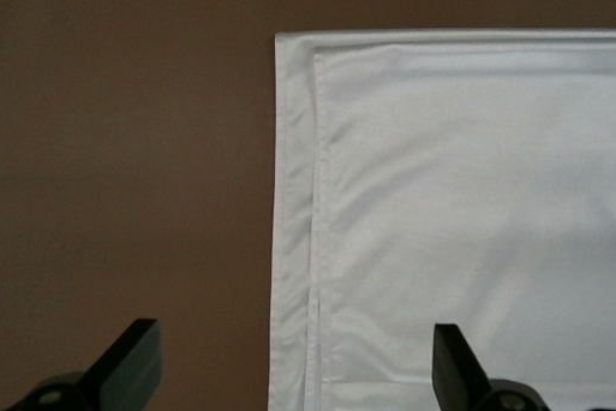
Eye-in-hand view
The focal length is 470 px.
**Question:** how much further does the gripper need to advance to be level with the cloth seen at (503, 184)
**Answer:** 310 mm.

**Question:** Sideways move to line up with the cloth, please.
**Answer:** 189 mm to the right.

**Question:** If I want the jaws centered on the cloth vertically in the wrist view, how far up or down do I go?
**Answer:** 19 mm up.

